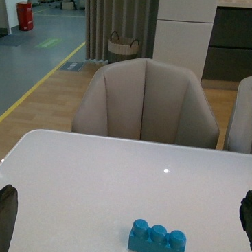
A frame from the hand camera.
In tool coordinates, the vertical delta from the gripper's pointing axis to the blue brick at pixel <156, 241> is 30.2 cm down.
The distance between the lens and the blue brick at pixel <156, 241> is 44.9 cm.
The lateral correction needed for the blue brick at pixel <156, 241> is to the right.
